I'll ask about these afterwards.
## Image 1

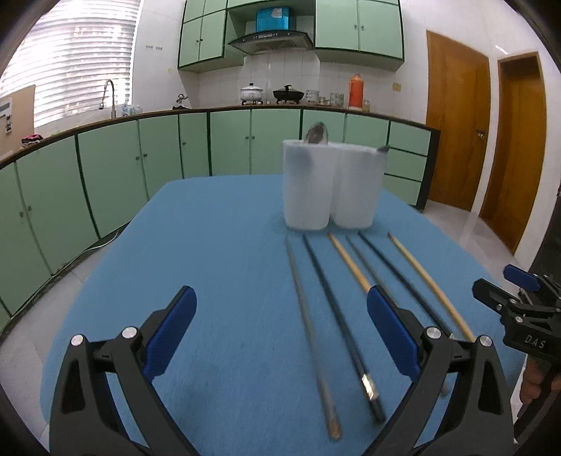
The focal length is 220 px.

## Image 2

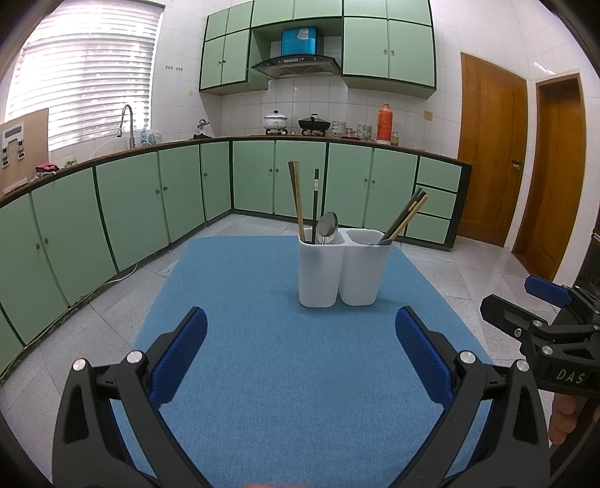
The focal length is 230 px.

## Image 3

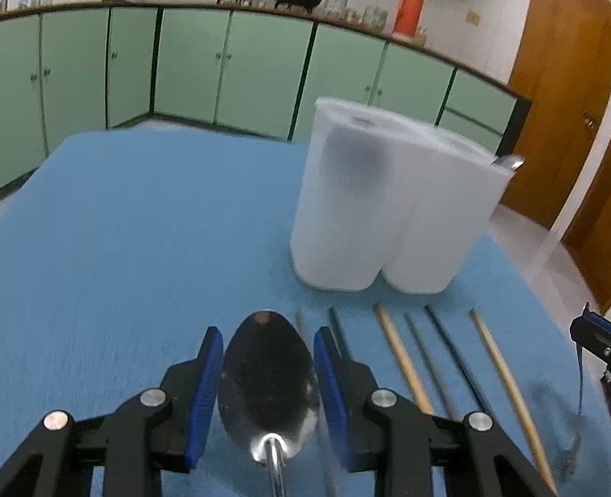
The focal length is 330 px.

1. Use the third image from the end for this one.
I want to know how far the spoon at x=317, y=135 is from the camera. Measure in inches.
11.8
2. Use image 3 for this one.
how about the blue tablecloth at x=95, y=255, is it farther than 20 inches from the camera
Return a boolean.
False
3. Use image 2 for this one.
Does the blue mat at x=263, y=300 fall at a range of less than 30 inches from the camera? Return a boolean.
True
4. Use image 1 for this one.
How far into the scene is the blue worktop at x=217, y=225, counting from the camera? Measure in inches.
12.4
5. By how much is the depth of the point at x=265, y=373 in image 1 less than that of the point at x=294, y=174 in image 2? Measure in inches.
8.2
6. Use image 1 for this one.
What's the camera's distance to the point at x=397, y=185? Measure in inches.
64.4
